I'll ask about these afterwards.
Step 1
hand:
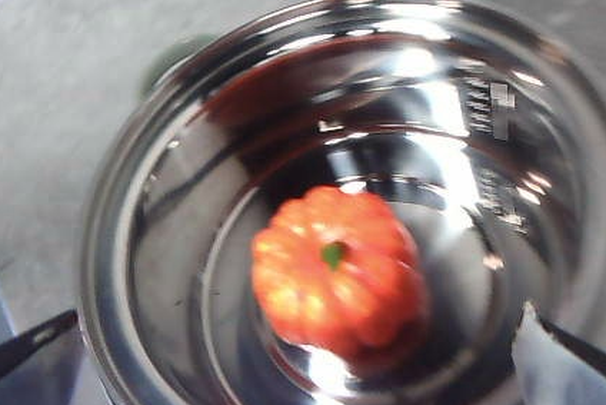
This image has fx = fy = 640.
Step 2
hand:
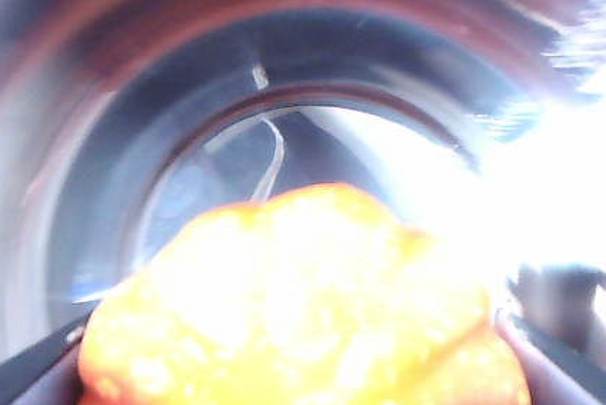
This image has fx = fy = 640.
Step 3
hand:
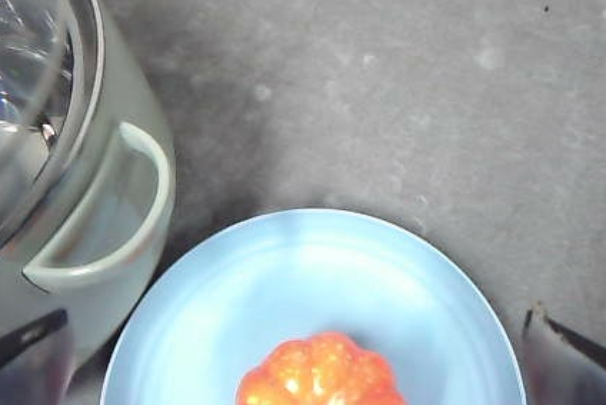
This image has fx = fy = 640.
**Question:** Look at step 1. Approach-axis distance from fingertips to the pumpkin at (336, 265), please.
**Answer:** 0.138 m.

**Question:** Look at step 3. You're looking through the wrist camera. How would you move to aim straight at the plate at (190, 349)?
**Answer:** Left: 0.057 m, down: 0.124 m.

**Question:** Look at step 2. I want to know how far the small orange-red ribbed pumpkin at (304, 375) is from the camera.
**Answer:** 0.100 m.

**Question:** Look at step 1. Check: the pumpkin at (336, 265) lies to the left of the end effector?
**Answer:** No.

